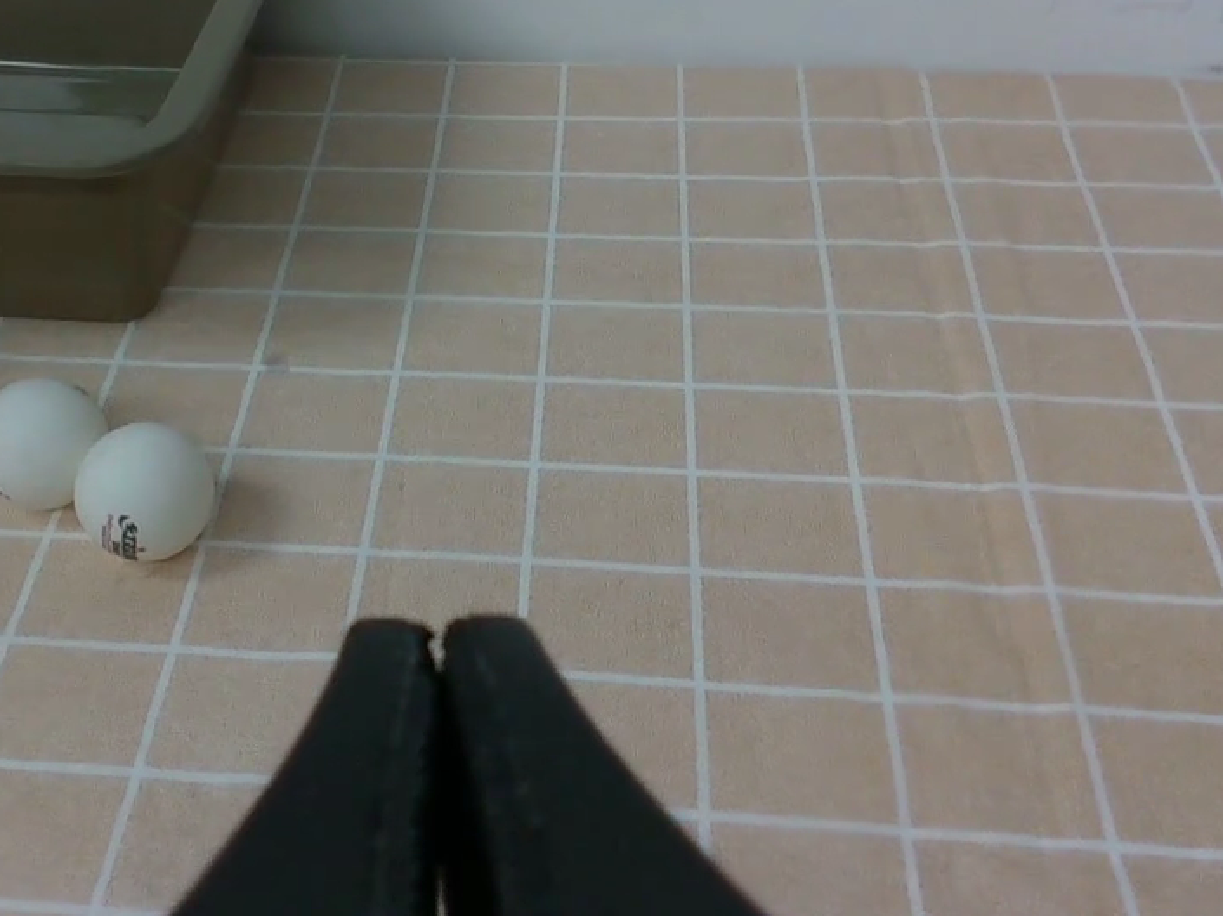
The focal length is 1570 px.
If we cropped this photo down to only its left half, would the balls still be in it? yes
Hooking the balls and towing it leftward across the picture would take it which way, away from the centre or toward the centre? away from the centre
